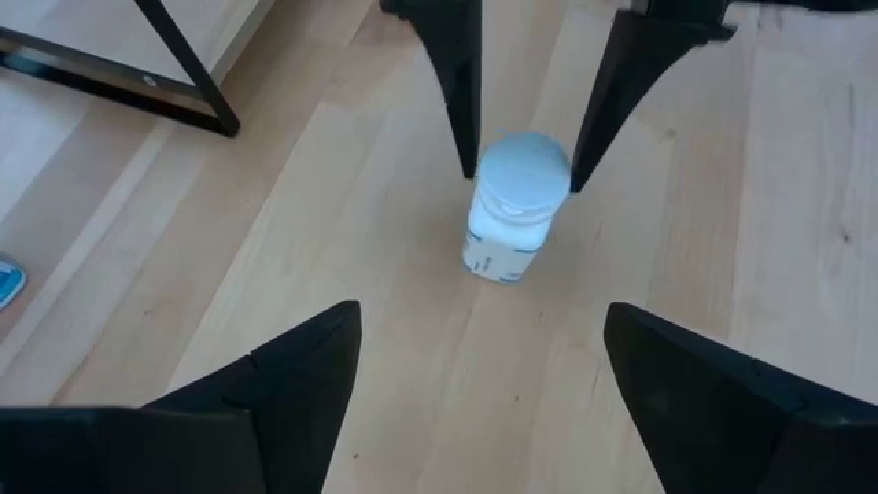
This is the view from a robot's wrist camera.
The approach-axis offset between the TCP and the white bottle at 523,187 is 3 in.
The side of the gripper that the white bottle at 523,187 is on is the right.
